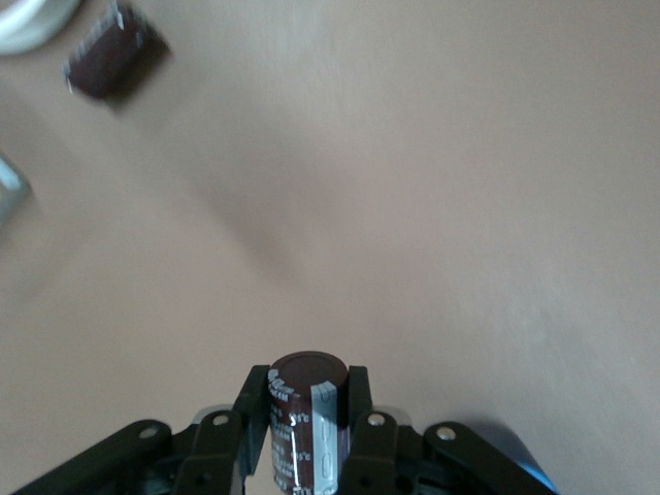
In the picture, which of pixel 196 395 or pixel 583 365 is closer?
pixel 583 365

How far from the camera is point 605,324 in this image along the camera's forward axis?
26.0 centimetres

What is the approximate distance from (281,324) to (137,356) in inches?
4.84

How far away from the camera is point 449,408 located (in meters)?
0.287

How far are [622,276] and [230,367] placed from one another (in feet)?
0.912

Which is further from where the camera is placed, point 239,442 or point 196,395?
point 196,395

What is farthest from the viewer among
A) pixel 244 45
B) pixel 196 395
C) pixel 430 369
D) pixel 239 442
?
pixel 196 395

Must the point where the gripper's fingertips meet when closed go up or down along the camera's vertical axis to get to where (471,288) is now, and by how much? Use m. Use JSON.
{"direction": "up", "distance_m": 0.038}

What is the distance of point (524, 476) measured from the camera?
0.092 m

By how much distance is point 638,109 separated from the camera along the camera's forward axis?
0.767 feet

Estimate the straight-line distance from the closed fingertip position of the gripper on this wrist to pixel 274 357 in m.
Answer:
0.139

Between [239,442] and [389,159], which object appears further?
[389,159]

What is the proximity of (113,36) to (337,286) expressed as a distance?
0.694 ft

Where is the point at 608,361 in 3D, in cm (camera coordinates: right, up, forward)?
(18.4, -7.3, 26.4)

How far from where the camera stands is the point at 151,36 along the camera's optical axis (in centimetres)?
25.2

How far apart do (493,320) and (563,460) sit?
0.385 feet

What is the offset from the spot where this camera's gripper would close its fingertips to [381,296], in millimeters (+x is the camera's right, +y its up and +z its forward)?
(43, 31, 114)

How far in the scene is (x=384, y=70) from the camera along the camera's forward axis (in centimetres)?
24.9

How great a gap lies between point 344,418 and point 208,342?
192 millimetres

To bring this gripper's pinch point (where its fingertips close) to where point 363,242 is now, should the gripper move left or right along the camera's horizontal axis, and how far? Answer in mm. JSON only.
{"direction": "right", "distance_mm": 31}

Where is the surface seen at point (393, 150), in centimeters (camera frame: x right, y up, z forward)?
(3.9, 6.6, 25.8)

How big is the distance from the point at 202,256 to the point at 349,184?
4.67 inches

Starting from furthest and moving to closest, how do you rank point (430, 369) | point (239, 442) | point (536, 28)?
point (430, 369) > point (536, 28) > point (239, 442)

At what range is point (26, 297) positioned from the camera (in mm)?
319

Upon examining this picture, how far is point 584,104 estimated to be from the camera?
0.778 feet

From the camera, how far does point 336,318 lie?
285 mm

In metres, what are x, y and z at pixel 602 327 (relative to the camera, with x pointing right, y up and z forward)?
(0.177, -0.050, 0.261)
